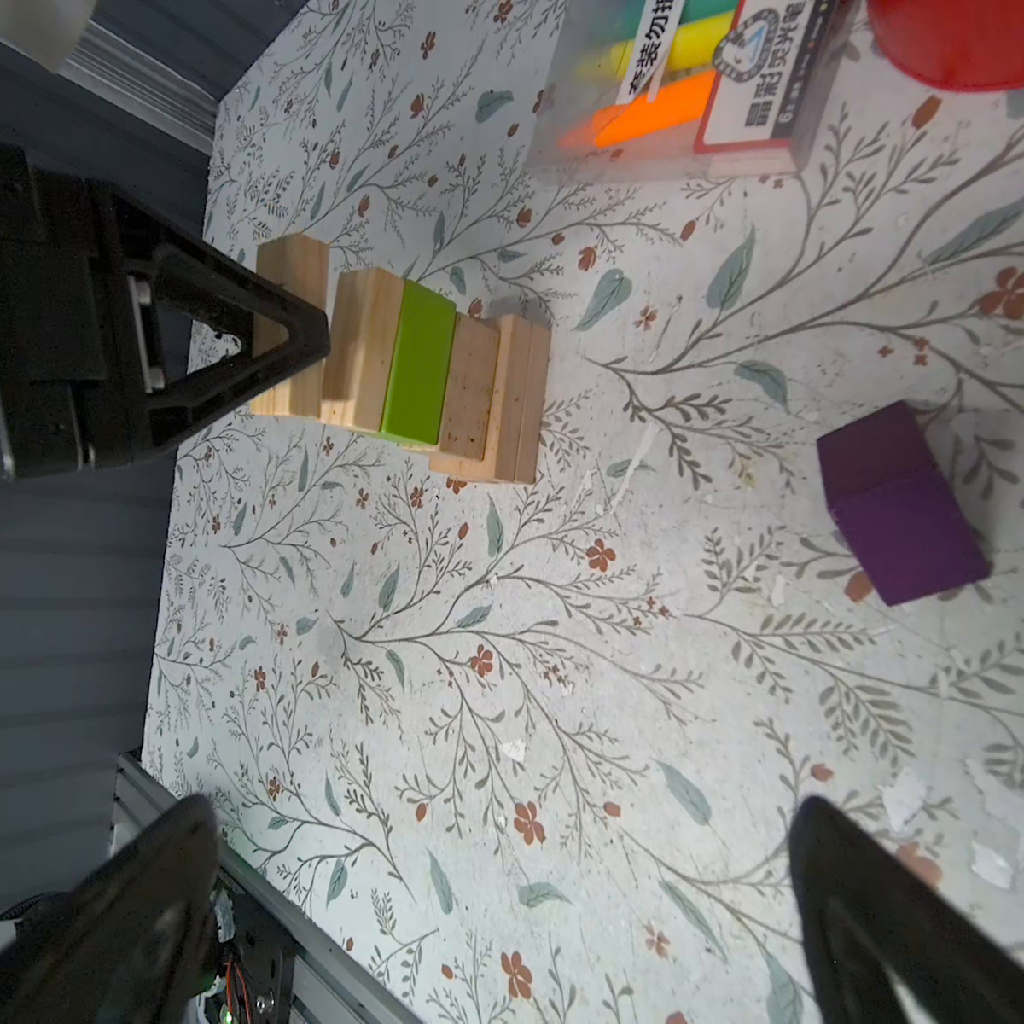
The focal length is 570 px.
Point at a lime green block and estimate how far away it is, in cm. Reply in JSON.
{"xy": [419, 364], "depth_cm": 24.3}
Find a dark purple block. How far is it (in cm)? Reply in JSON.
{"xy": [899, 505], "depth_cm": 16.6}
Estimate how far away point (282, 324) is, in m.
0.208
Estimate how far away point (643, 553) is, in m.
0.246
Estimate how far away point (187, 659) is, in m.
0.558
